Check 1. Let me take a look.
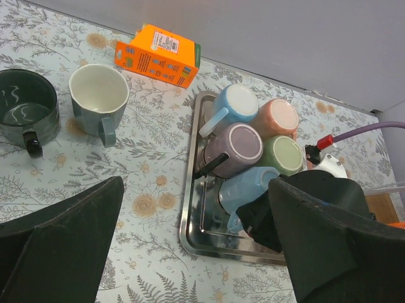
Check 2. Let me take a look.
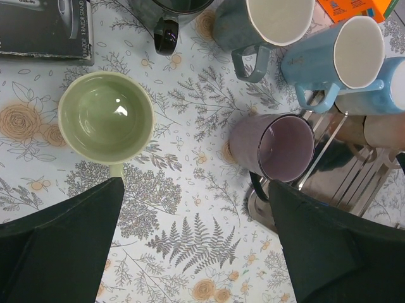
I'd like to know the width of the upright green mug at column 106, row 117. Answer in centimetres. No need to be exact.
9 cm.
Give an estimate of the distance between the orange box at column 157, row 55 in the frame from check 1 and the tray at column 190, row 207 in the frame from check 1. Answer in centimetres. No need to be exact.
29 cm.
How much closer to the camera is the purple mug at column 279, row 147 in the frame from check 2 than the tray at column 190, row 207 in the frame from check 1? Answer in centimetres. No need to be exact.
8 cm.
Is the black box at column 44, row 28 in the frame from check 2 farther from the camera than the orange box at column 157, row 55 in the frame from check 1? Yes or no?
No.
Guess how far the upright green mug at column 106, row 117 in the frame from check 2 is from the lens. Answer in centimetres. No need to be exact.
31 cm.
